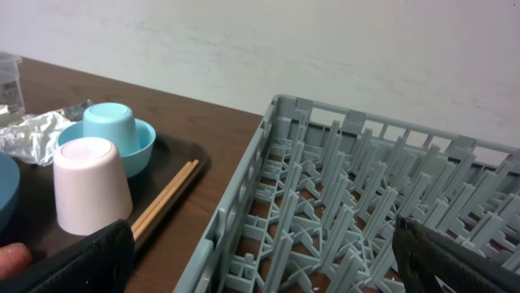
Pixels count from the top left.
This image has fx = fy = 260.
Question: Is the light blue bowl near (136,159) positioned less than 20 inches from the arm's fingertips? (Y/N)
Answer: Y

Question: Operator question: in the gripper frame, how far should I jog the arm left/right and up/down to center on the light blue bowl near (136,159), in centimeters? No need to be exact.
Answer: 16 left, 9 down

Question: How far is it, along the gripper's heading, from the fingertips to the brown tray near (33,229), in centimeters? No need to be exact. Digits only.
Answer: 14

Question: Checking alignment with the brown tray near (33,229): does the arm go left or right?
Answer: left

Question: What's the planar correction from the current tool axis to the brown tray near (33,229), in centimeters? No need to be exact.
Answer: 23 left, 12 down

